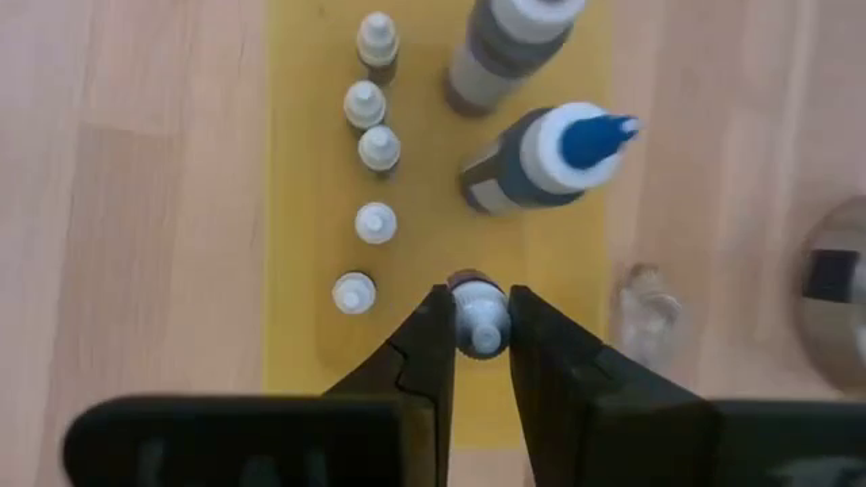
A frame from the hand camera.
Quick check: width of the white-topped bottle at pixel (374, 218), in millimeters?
From the image, the width of the white-topped bottle at pixel (374, 218) is estimated at 18 mm.
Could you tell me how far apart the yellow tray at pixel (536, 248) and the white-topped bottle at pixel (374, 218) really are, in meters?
The Euclidean distance from the yellow tray at pixel (536, 248) to the white-topped bottle at pixel (374, 218) measures 0.099 m.
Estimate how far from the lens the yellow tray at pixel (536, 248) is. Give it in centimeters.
Relative to the camera, the yellow tray at pixel (536, 248) sits at a depth of 23.9 cm.
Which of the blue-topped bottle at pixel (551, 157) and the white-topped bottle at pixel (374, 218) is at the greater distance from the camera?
Looking at the blue-topped bottle at pixel (551, 157) and the white-topped bottle at pixel (374, 218), the one further back is the white-topped bottle.
